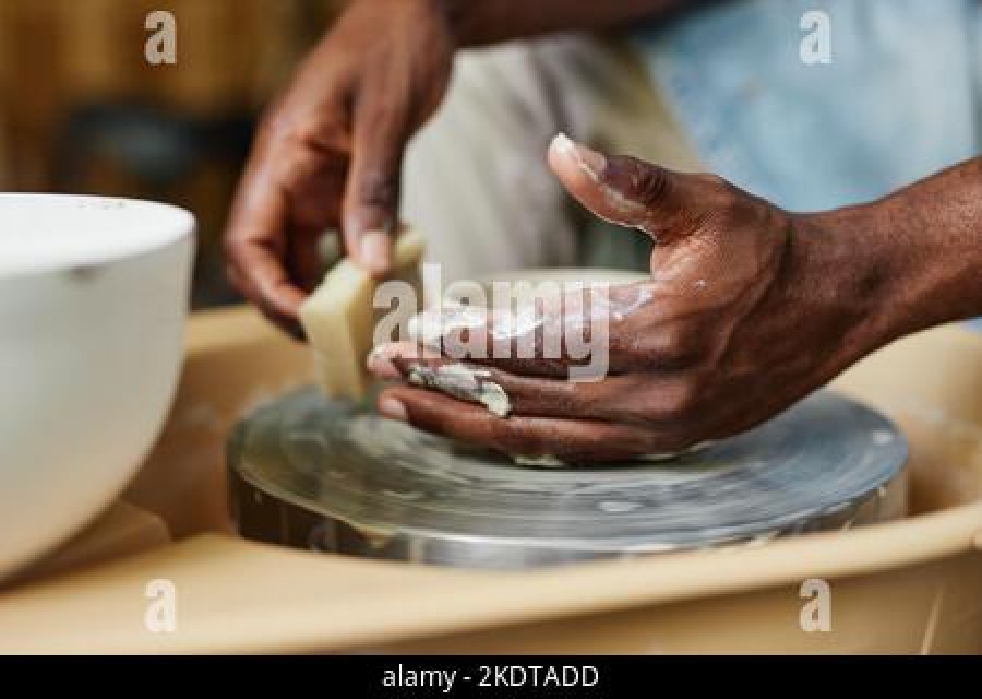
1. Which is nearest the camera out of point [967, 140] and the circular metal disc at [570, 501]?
The circular metal disc at [570, 501]
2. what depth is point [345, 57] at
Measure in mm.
1174 millimetres
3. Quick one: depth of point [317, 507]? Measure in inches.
36.9 inches
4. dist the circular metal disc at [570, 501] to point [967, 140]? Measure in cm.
45.6 centimetres
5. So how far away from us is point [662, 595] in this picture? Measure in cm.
81.3 centimetres
